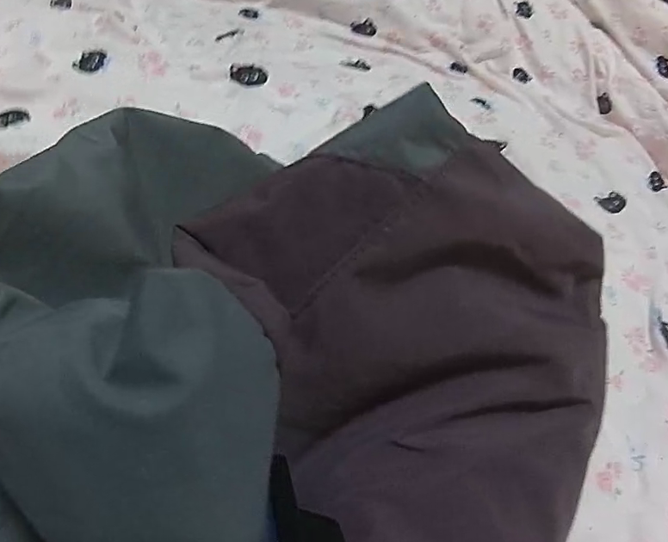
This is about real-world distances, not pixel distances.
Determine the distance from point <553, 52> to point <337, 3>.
About 29.1 centimeters.
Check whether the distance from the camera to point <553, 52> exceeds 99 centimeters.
Nope.
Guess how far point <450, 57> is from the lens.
About 64.1 centimeters.
